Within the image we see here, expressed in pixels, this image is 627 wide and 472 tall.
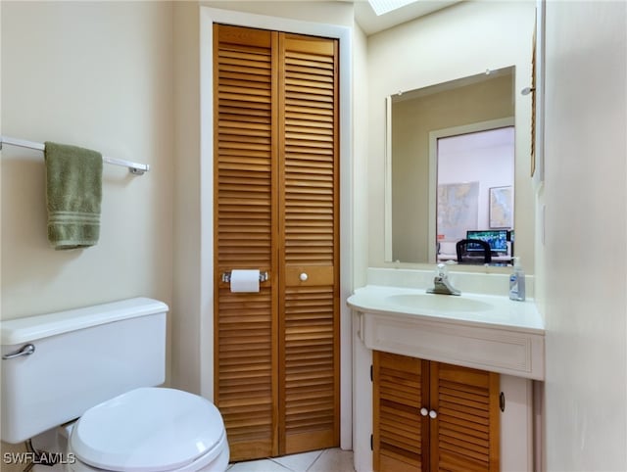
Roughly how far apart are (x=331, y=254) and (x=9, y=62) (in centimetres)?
139

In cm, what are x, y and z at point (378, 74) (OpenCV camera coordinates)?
(38, -94, 184)

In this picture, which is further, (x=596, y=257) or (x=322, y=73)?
(x=322, y=73)

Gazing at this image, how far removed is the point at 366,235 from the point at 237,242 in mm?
754

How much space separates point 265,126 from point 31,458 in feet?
5.08

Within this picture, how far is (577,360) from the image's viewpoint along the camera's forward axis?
0.61 metres

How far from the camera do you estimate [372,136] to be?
73.5 inches

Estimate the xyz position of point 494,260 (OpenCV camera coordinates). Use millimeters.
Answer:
(870, 120, 1521)

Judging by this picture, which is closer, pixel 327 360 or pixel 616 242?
pixel 616 242

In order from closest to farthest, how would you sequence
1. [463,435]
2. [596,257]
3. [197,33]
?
[596,257]
[463,435]
[197,33]

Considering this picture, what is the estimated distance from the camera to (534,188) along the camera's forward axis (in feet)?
4.52

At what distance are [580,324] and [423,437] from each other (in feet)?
2.99

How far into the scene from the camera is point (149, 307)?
128 centimetres

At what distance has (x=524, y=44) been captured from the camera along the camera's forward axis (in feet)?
4.79

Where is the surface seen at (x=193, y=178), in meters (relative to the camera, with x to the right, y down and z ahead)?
(-0.56, -0.27, 1.46)

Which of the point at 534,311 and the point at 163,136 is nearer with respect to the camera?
the point at 534,311

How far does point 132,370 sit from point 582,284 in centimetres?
143

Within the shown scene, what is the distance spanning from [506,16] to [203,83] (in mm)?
1455

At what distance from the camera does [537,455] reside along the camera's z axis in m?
1.09

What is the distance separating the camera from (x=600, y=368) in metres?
0.48

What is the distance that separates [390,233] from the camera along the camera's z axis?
181cm

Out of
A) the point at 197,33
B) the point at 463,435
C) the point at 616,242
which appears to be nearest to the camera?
the point at 616,242

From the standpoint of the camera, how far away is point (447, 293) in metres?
1.52
